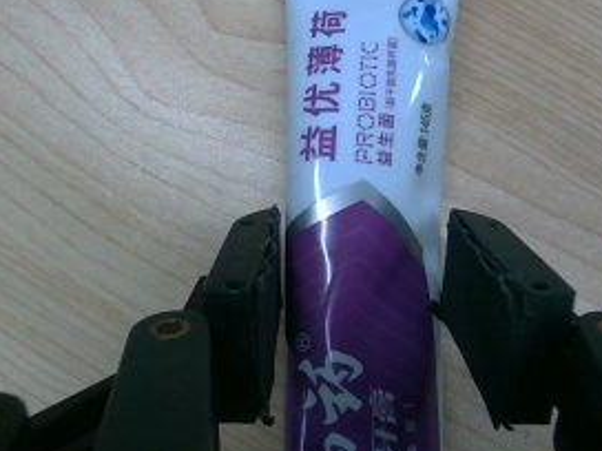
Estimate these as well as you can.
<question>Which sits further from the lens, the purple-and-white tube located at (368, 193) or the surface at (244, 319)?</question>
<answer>The purple-and-white tube located at (368, 193).</answer>
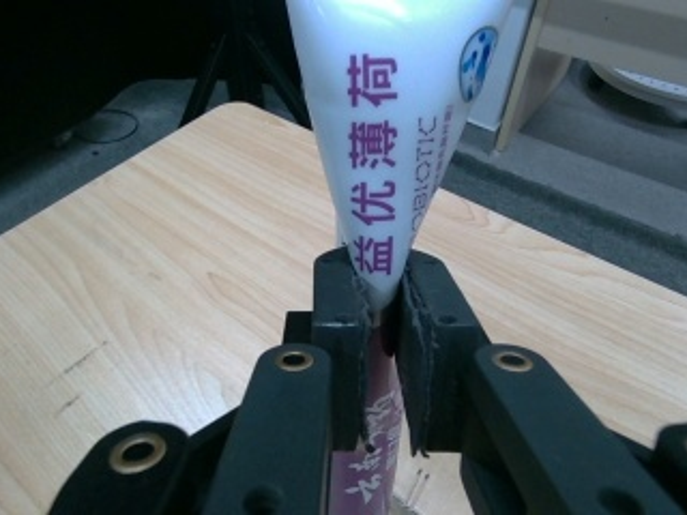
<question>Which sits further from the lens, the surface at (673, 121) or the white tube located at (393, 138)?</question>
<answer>The surface at (673, 121).</answer>
